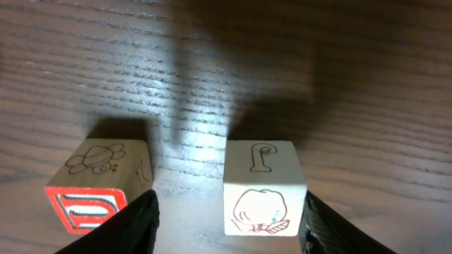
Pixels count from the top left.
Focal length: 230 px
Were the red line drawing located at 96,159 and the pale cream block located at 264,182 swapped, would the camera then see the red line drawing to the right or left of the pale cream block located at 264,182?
right
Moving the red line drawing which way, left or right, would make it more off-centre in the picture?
left
